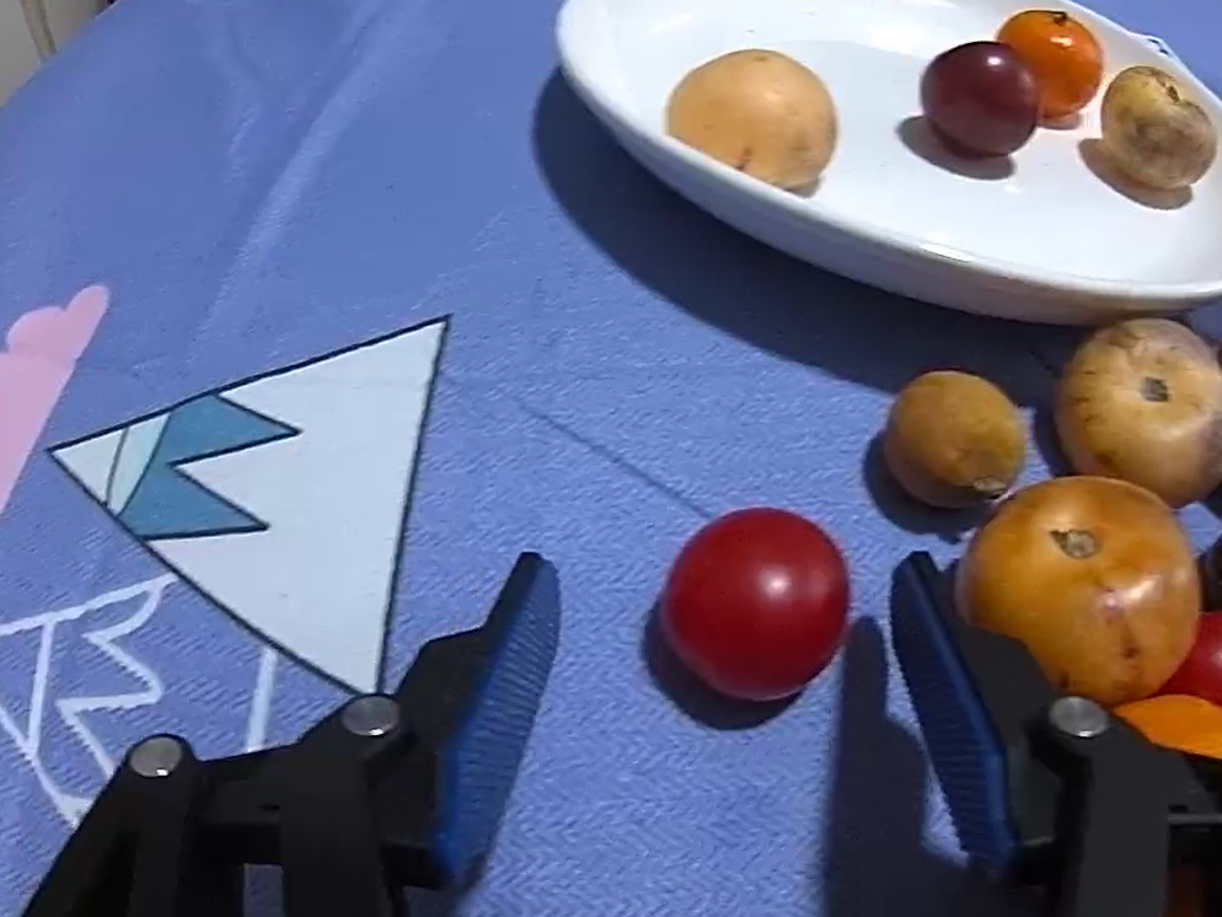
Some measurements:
**If you counted objects on each side of the photo's vertical midline, which side's count, left or right, would include the dark red plum?**
Right

**Is `depth(the dark red plum) - depth(the red tomato seen at [756, 601])` negative or positive?**
Positive

**Would a person facing the camera see the red tomato seen at [756, 601] to the left of the dark red plum?**
No

**Using the usual image convention with the origin at the top-left corner, which has a smaller row index: the dark red plum or the red tomato seen at [756, 601]?**
The dark red plum

**First claim: the red tomato seen at [756, 601] is not nearer the camera than the dark red plum. Second claim: the dark red plum is not nearer the camera than the red tomato seen at [756, 601]. Which is mistaken, the second claim or the first claim?**
The first claim

